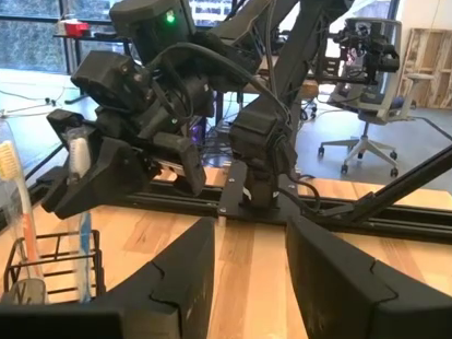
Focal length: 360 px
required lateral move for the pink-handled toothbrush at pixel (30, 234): left
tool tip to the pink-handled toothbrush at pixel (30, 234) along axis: 17.6 centimeters
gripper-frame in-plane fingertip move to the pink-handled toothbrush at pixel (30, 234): left: 18.1 centimeters; down: 10.6 centimeters
